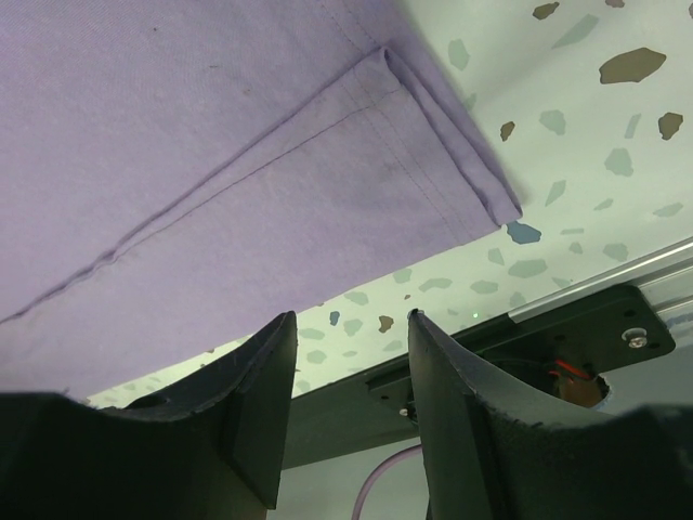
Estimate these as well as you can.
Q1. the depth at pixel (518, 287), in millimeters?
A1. 246 mm.

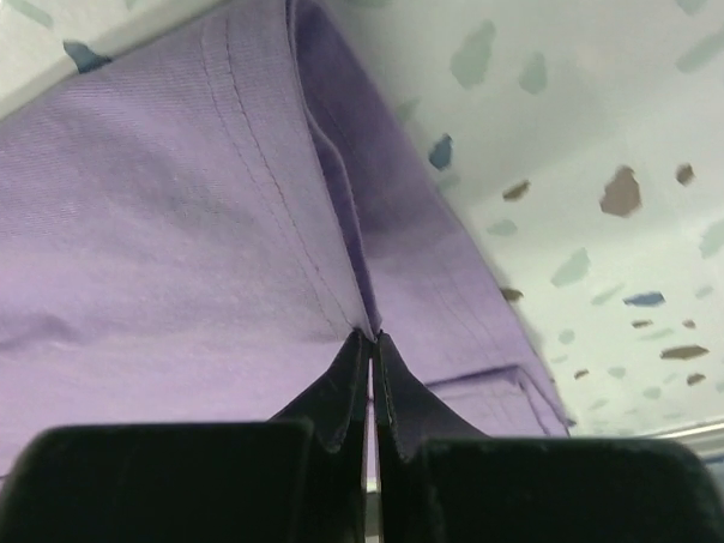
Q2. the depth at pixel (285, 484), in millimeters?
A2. 32 mm.

